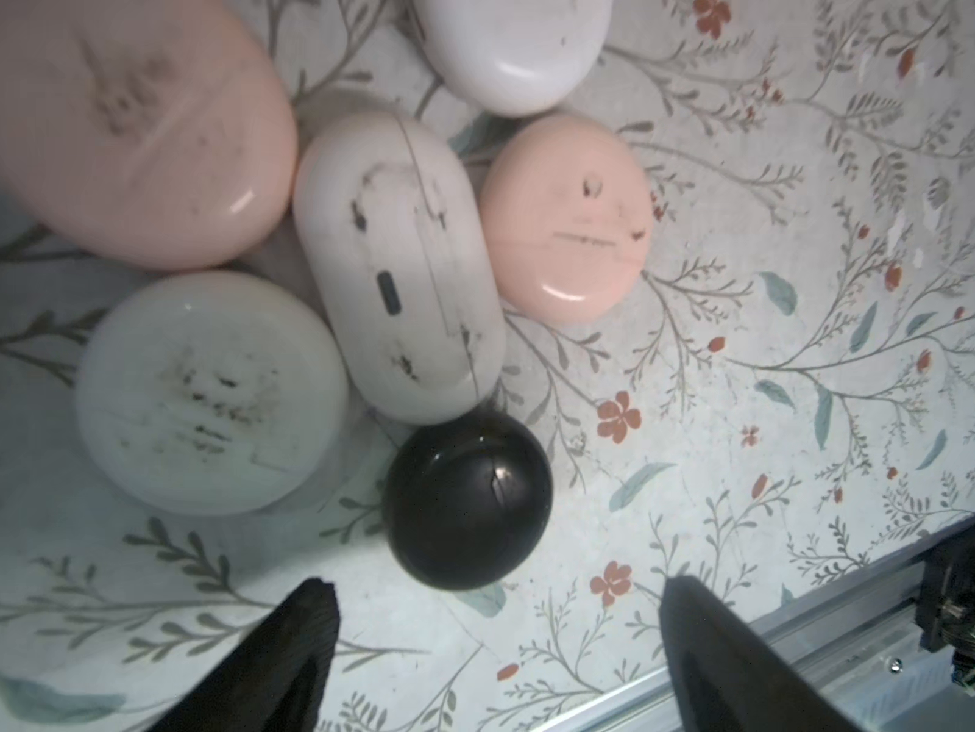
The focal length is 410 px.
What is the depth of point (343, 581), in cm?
12.0
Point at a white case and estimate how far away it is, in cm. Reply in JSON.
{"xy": [397, 266], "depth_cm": 8.5}
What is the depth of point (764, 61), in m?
0.137
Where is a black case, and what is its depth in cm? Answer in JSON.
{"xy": [467, 500], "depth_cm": 10.7}
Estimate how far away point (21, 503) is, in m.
0.089
